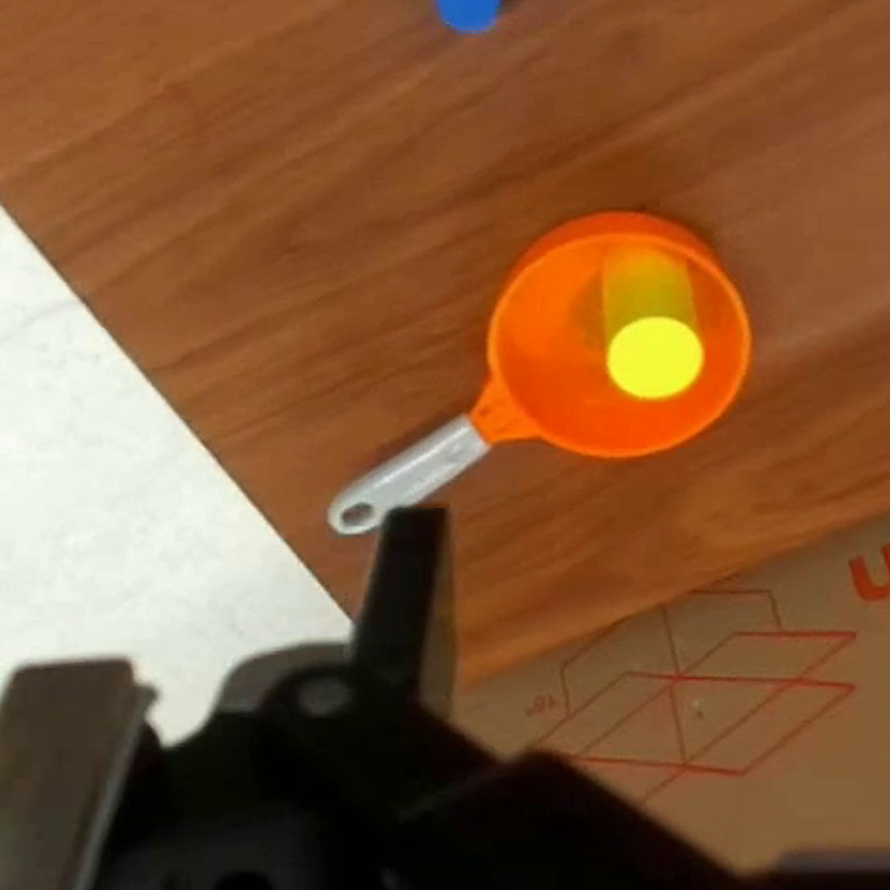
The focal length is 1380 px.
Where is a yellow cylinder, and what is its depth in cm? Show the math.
Pixel: (648, 283)
Endpoints: (648, 249), (656, 400)
Size in the image = √((656 - 648)² + (400 - 249)²) = 151 px
Actual size ≈ 5.3 cm
Distance = focal length · actual size / size in the image = 1380 · 5.3 / 151 = 48.4 cm
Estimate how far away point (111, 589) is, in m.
1.563
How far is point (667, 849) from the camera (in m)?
0.090
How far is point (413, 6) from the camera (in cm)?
43.5
